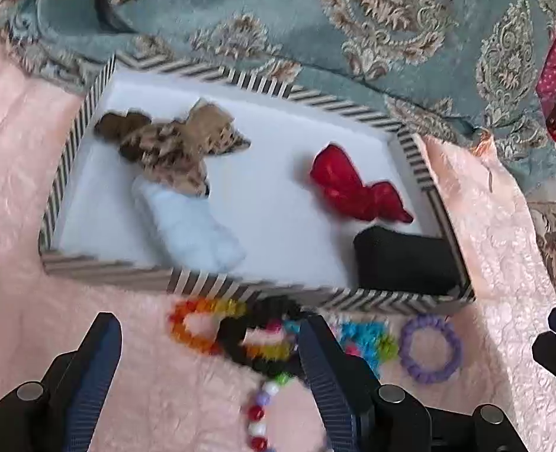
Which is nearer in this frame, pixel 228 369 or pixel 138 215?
pixel 228 369

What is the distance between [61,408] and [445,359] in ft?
0.954

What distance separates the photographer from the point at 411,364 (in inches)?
9.97

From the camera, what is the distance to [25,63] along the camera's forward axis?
11.25 inches

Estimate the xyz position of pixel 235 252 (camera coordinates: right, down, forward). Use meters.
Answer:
(-0.025, 0.016, 0.218)

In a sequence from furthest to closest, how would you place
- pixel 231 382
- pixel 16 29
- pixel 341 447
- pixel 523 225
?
pixel 523 225, pixel 16 29, pixel 231 382, pixel 341 447

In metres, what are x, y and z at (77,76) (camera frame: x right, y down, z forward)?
(-0.197, -0.157, 0.309)

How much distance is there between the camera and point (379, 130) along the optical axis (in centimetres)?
41.1

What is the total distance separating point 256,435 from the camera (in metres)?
0.182

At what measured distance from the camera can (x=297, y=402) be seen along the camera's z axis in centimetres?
20.6

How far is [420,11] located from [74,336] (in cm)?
53.2

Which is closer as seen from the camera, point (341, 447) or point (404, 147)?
point (341, 447)

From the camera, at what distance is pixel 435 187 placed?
0.349 m

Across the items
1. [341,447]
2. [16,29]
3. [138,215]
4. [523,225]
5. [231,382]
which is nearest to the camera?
[341,447]

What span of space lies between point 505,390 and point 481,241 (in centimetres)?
19.6

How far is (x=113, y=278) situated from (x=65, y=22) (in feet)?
1.022

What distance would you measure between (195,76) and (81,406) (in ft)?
1.074

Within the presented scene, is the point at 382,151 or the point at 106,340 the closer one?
the point at 106,340

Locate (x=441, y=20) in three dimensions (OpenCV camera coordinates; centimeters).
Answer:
(24.5, -28.5, 42.2)

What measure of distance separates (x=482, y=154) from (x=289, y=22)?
412mm

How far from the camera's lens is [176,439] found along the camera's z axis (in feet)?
0.542

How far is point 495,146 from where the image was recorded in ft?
1.994

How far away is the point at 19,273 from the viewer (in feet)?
0.594
